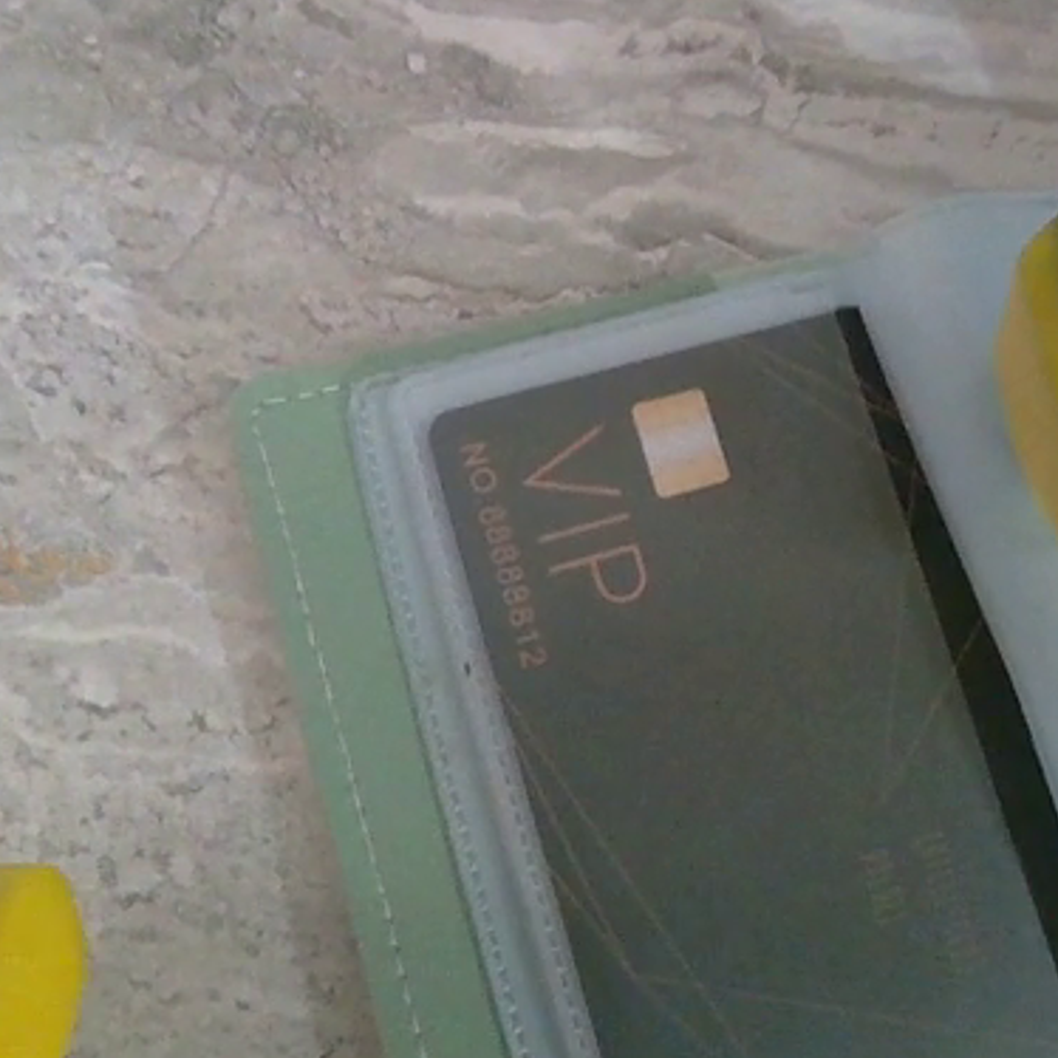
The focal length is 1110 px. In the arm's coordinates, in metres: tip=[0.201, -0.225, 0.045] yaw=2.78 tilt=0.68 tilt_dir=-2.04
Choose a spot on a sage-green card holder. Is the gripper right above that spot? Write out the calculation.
Sage-green card holder: at (776, 824)
Spot straight below the gripper: (614, 904)
Offset right in the image ~ 0.016 m
Offset up in the image ~ 0.007 m
Image right, in the arm's axes = (cos(yaw), sin(yaw)) = (cos(2.78), sin(2.78)) = (-0.935, 0.354)
Image up, in the arm's axes = (-sin(yaw), cos(yaw)) = (-0.354, -0.935)
Move = offset right * image right + offset up * image up = 0.016 * (-0.935, 0.354) + 0.007 * (-0.354, -0.935) = (-0.017, -0.001) m
Goal = tip + move = (0.201, -0.225) + (-0.017, -0.001) = (0.184, -0.226) m
Distance to move = sqrt((-0.017)**2 + (-0.001)**2) = 0.017 m
Lined up (within 0.02 m)? 0.017 < 0.02, so yes
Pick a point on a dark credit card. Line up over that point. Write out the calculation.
Dark credit card: at (838, 951)
Spot straight below the gripper: (614, 904)
Offset right in the image ~ 0.023 m
Offset up in the image ~ -0.005 m
Image right, in the arm's axes = (cos(yaw), sin(yaw)) = (cos(2.78), sin(2.78)) = (-0.935, 0.354)
Image up, in the arm's axes = (-sin(yaw), cos(yaw)) = (-0.354, -0.935)
Move = offset right * image right + offset up * image up = 0.023 * (-0.935, 0.354) + (-0.005) * (-0.354, -0.935) = (-0.020, 0.013) m
Goal = tip + move = (0.201, -0.225) + (-0.020, 0.013) = (0.181, -0.212) m
Distance to move = sqrt((-0.020)**2 + 0.013**2) = 0.024 m
Lined up before the move (within 0.02 m)? 0.024 >= 0.02, so no
